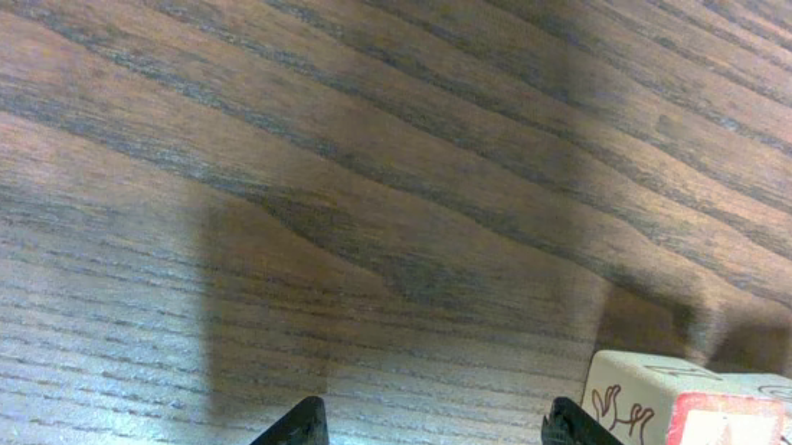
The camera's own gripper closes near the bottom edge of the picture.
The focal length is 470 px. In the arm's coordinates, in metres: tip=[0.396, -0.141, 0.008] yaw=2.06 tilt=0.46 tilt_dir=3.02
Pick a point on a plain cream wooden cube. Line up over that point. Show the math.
Plain cream wooden cube: at (696, 424)
Where the gripper would land: (409, 396)
Error right in the picture: about 0.053 m
Error up in the picture: about 0.000 m
Picture right, in the arm's axes = (cos(yaw), sin(yaw)) = (cos(2.06), sin(2.06)) = (-0.470, 0.883)
Picture up, in the arm's axes = (-sin(yaw), cos(yaw)) = (-0.883, -0.470)
Move = error right * picture right + error up * picture up = 0.053 * (-0.470, 0.883) + 0.000 * (-0.883, -0.470) = (-0.025, 0.047) m
New position = tip + move = (0.396, -0.141) + (-0.025, 0.047) = (0.371, -0.094) m
Length of the move = sqrt((-0.025)^2 + 0.047^2) = 0.053 m
Lined up already (within 0.02 m)? 0.053 >= 0.02, so no
